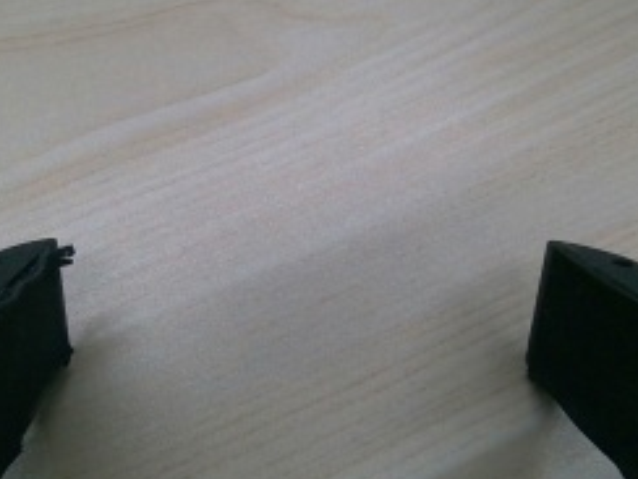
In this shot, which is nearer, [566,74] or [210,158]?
[210,158]

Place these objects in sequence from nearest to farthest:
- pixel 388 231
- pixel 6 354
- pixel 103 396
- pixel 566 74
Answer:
pixel 6 354, pixel 103 396, pixel 388 231, pixel 566 74

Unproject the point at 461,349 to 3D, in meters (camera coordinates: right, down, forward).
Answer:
(0.025, 0.020, 0.106)

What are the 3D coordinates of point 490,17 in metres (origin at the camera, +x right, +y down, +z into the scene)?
(0.042, -0.056, 0.148)

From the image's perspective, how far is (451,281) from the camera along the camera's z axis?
112mm

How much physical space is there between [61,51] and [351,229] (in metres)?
0.082

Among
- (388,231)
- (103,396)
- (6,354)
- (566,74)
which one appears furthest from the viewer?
(566,74)

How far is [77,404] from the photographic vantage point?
0.093 m

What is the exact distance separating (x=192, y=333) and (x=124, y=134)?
4.8cm

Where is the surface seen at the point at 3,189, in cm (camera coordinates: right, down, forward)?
(-6.5, -1.0, 11.1)

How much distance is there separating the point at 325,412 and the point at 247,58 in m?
0.083

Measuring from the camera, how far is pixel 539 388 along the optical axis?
104 millimetres

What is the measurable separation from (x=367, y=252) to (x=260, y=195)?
0.025 meters

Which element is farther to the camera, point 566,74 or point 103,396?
point 566,74

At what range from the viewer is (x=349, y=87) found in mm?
133

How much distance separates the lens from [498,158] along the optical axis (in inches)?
5.01

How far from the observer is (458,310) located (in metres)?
0.109

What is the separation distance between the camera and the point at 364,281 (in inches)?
4.33

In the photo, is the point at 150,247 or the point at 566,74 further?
the point at 566,74

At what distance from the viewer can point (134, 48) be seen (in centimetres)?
13.2

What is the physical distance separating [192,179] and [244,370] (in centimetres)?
4.2

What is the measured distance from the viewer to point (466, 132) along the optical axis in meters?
0.130
